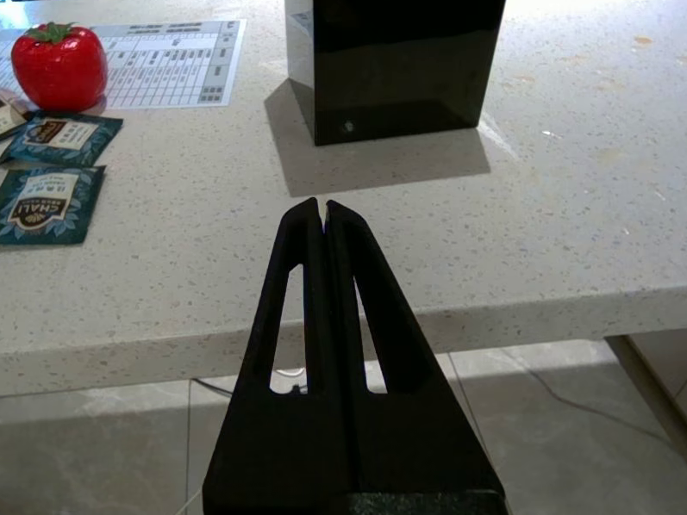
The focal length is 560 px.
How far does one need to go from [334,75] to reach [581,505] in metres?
1.070

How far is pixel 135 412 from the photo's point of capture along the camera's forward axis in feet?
4.050

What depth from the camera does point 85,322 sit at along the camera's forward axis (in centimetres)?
27.8

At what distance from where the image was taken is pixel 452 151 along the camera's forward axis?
16.59 inches

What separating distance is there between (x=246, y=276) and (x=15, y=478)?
1.140 m

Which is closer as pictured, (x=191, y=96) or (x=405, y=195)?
(x=405, y=195)

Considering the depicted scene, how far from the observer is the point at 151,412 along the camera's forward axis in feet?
4.053

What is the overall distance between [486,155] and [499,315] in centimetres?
15.2

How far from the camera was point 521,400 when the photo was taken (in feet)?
4.195

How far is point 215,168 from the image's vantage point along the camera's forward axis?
1.290 ft

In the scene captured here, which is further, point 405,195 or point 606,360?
point 606,360

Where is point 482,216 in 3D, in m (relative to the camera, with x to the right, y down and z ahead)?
(0.086, -0.026, 0.366)

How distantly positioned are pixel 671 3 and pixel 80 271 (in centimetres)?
62.8

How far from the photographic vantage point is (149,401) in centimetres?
125.2

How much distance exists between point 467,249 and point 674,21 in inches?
15.85

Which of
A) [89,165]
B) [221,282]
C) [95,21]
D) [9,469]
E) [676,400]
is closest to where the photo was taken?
[221,282]

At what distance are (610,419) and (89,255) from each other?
122.7 centimetres

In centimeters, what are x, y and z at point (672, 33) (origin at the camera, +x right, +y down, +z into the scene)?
(30.5, -21.0, 55.8)

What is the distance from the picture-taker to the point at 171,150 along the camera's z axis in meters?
0.407

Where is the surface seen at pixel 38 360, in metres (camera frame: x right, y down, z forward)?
(-0.154, 0.053, 0.267)

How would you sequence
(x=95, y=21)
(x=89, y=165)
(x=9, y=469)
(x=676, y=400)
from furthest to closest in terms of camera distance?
(x=676, y=400)
(x=9, y=469)
(x=95, y=21)
(x=89, y=165)

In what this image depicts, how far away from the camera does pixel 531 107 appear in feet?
1.528

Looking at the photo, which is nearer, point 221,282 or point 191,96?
point 221,282
